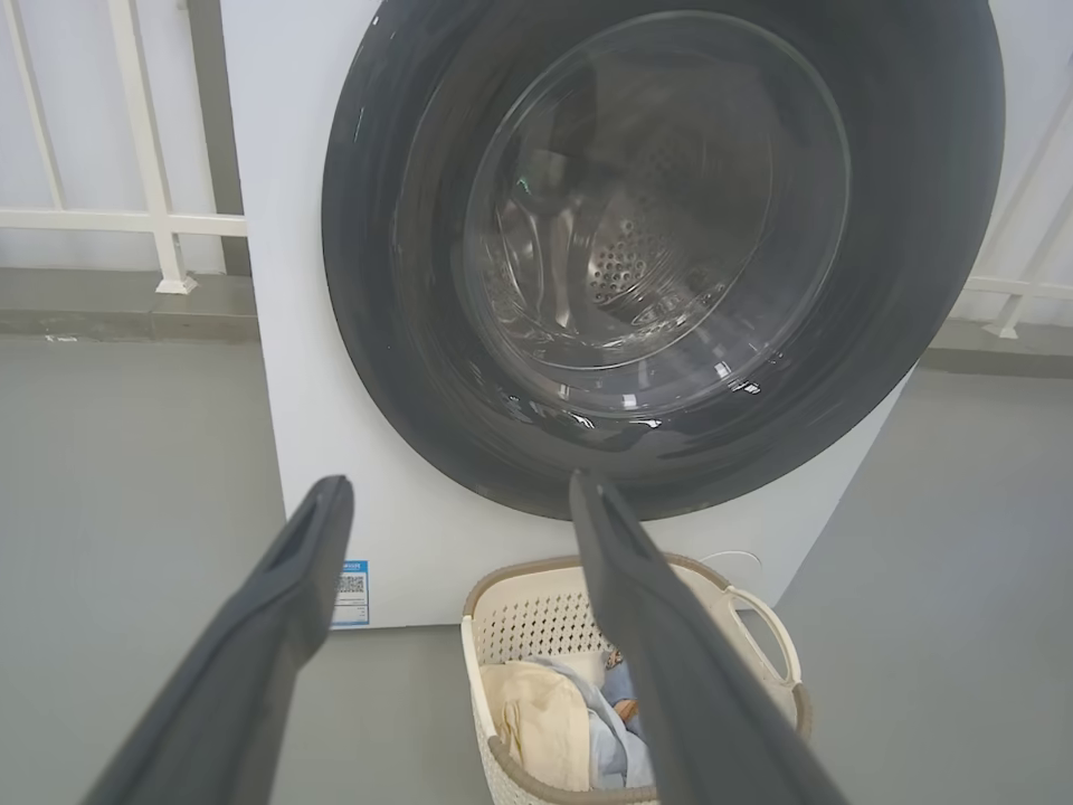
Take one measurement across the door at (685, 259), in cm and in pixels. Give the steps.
Real size ≈ 47.2 cm
Endpoints: (325, 259), (974, 259)
Apparent size = 974 - 325 = 649 px
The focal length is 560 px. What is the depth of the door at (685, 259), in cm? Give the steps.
Depth = focal length · real size / apparent size = 560 · 47.2 / 649 = 40.7 cm
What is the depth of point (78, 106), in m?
0.982
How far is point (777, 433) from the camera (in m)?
0.482
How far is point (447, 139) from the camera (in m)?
0.357
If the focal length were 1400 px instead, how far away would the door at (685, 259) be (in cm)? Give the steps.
Depth = focal length · real size / apparent size = 1400 · 47.2 / 649 = 101.8 cm
